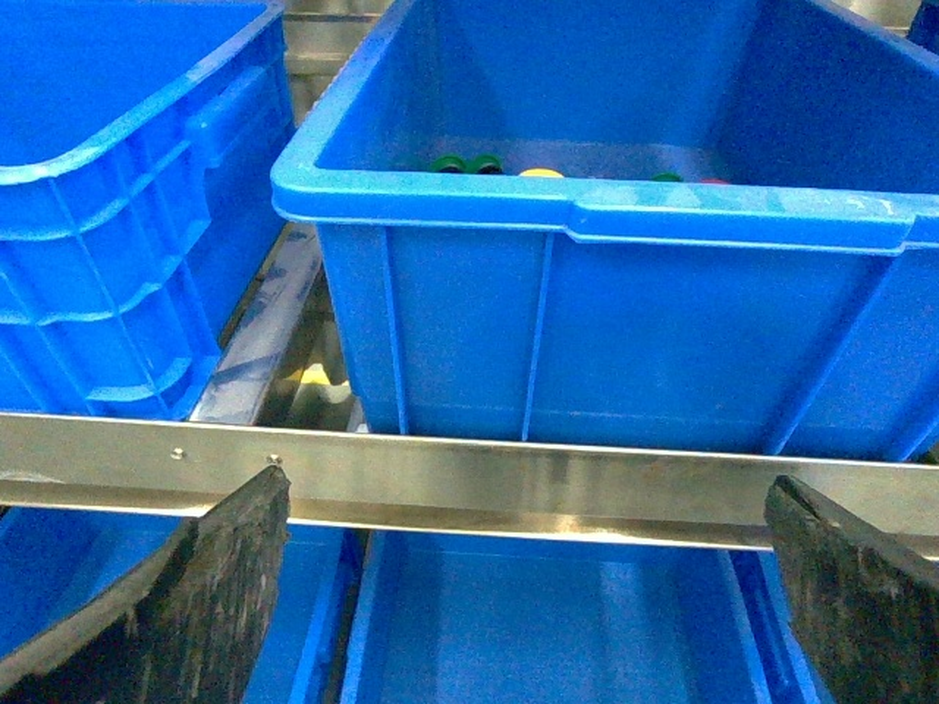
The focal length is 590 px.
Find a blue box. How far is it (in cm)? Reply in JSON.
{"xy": [464, 619], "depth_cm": 79.8}
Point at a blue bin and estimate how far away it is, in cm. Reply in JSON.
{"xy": [608, 307], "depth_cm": 24.8}
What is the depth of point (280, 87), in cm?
44.7
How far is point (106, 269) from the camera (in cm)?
26.4
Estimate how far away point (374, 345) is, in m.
0.275
